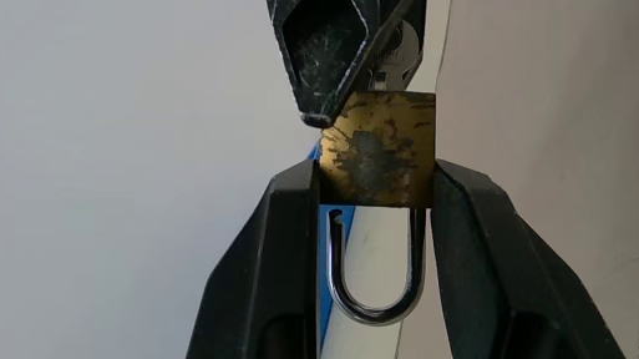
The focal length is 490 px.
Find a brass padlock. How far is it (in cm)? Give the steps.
Location: (376, 147)
Opposite edges: (321, 146), (435, 150)
Span in the image = sqrt((435 - 321)^2 + (150 - 146)^2) = 114 px
True span: about 2.4 cm
Distance = focal length * true span / span in the image = 490 * 2.4 / 114 = 10.3 cm
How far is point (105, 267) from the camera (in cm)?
60.4
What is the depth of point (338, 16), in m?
0.079
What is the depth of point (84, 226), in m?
0.591
